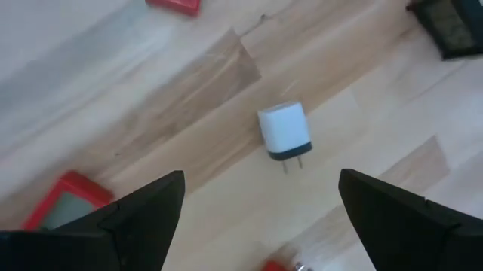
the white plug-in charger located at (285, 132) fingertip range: 59 millimetres
